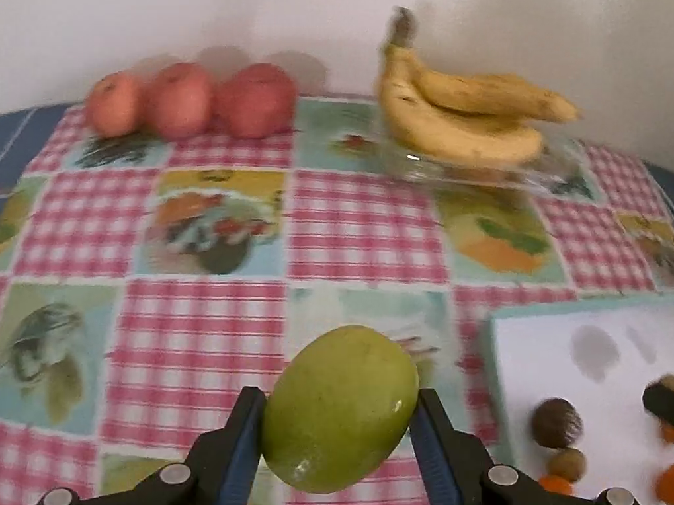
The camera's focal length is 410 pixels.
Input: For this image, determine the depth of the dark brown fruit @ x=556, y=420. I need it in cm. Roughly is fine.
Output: 22 cm
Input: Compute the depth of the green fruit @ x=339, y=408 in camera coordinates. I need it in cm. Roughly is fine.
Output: 9 cm
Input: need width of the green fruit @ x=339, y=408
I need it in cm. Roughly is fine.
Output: 3 cm
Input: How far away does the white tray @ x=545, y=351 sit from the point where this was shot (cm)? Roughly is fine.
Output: 27 cm
